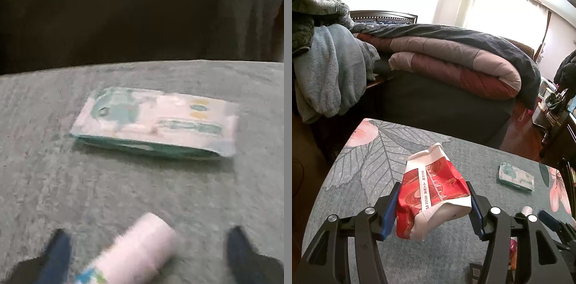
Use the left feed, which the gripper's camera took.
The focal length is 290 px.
Question: Ranking the white bottle seen at (120, 280) and the wipes pack seen at (156, 123) by distance from the camera, which comes out farther?
Answer: The wipes pack

Question: What's the overall length of the wipes pack seen at (156, 123), in cm?
Answer: ~9.6 centimetres

